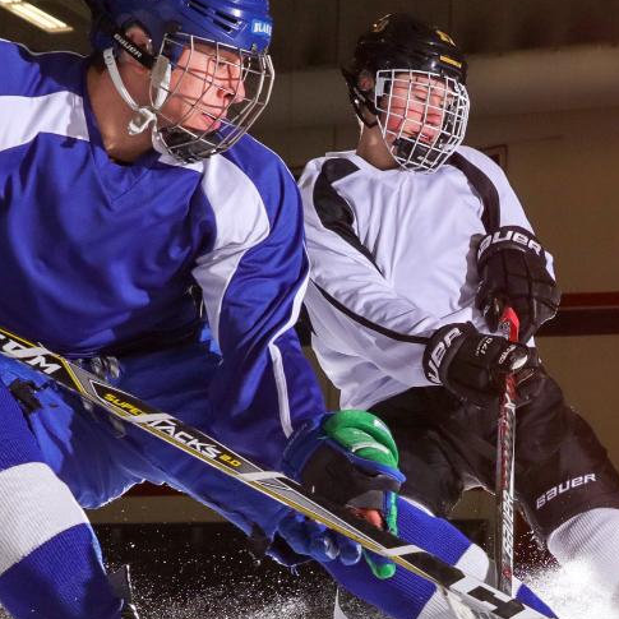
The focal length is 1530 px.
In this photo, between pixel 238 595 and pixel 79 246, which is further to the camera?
pixel 238 595

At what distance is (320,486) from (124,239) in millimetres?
489

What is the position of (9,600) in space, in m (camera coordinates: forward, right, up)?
(1.92, -0.38, -0.36)

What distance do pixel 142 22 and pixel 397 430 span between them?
1.05 meters

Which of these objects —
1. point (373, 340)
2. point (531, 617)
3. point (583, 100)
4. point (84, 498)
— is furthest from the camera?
point (583, 100)

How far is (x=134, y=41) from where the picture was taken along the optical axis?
2.18 m

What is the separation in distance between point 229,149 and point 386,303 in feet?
2.42

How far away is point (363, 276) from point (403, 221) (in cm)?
16

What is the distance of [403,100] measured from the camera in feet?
9.93

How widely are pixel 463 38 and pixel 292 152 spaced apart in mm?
1431

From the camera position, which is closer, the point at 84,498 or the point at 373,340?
the point at 84,498

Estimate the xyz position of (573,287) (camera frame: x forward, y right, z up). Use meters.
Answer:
(9.37, 1.62, 0.13)

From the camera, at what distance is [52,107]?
7.29 feet

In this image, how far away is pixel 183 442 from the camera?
2075 mm

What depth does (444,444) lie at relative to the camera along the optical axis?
291 cm

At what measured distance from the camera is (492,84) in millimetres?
9143

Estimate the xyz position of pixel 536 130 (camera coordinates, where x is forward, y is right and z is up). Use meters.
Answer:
(9.53, 1.41, 1.10)

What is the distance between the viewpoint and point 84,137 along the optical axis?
87.6 inches

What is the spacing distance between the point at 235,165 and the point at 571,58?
22.6ft

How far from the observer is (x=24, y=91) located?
222 centimetres

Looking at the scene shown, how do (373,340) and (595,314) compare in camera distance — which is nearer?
(373,340)

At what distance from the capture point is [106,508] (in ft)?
34.4

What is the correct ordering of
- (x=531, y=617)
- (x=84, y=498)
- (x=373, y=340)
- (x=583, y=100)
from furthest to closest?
(x=583, y=100)
(x=373, y=340)
(x=84, y=498)
(x=531, y=617)
